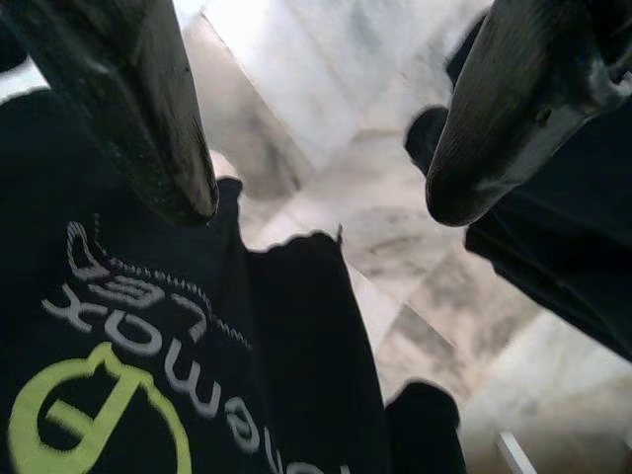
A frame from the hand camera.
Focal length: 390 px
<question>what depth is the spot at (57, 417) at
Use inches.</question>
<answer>6 in.</answer>
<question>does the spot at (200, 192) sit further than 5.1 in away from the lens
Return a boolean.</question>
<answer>False</answer>
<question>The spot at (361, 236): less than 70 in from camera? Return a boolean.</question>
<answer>True</answer>
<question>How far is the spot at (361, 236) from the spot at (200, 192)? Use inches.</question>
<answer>29 in.</answer>
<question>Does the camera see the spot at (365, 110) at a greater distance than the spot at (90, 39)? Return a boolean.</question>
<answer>True</answer>
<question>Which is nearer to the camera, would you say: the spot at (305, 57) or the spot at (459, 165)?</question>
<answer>The spot at (459, 165).</answer>
